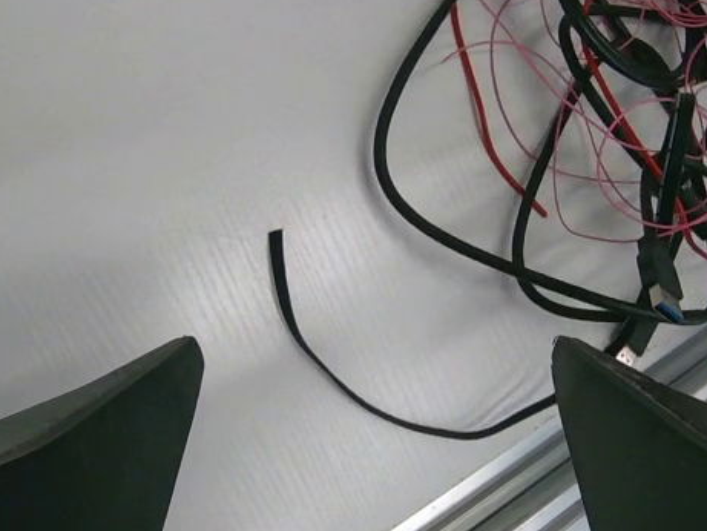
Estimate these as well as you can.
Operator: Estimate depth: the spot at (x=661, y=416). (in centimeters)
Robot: Approximately 9cm.
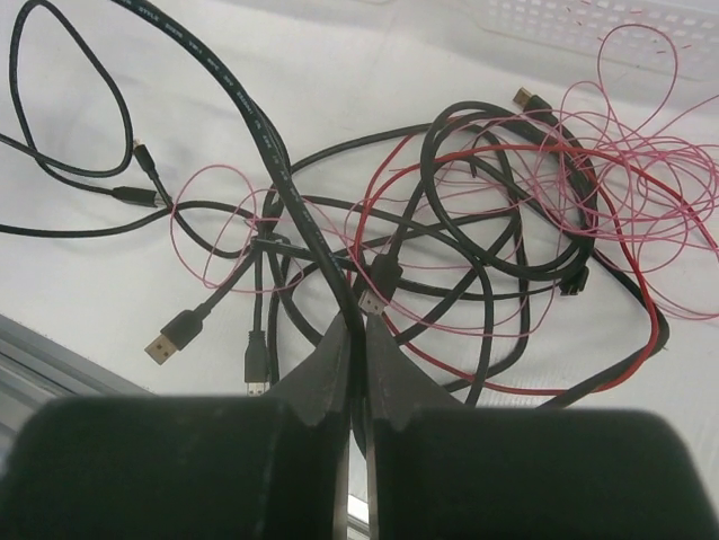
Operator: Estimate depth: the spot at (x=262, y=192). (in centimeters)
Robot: Approximately 38cm.
